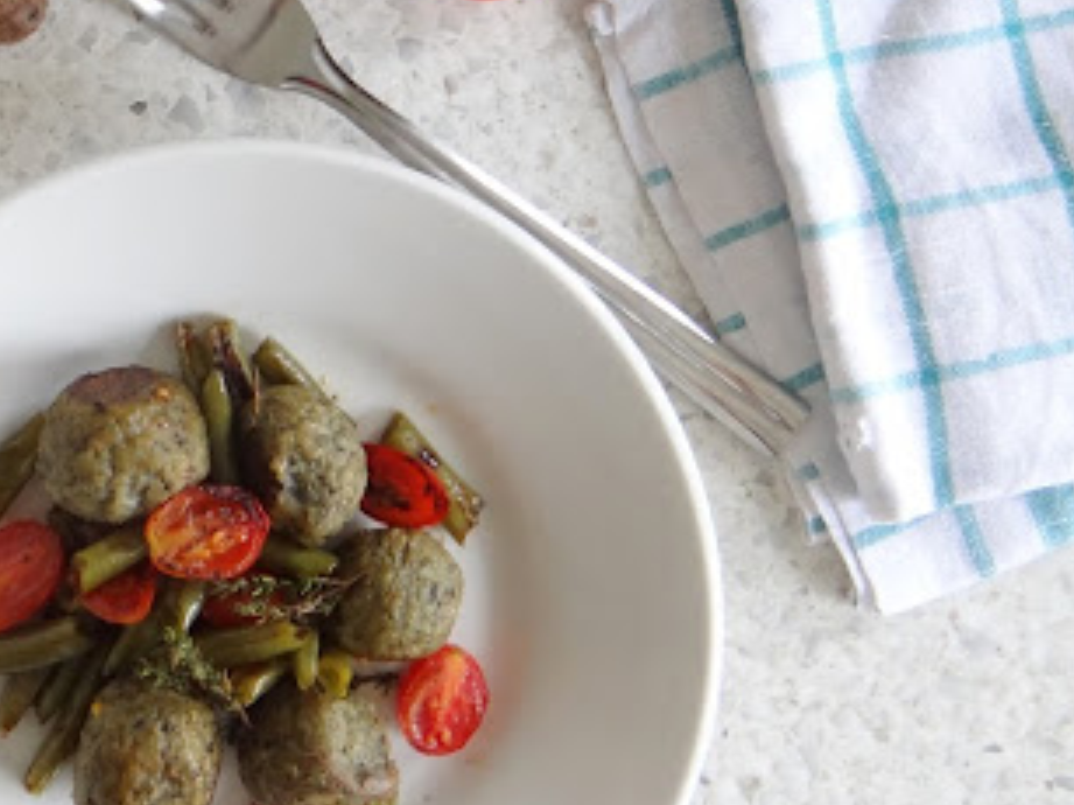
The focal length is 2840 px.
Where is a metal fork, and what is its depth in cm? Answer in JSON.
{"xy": [299, 61], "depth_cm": 63.7}
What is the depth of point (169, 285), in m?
0.63
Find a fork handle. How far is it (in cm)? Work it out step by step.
Pixel: (599, 271)
Edges: (320, 68), (795, 432)
Span in pixels = √((795 - 320)² + (432 - 68)²) = 598 px
True span ≈ 13.5 cm
Depth = focal length · true span / span in pixels = 2840 · 13.5 / 598 = 64.1 cm
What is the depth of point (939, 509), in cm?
64.1
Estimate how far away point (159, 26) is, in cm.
64.1
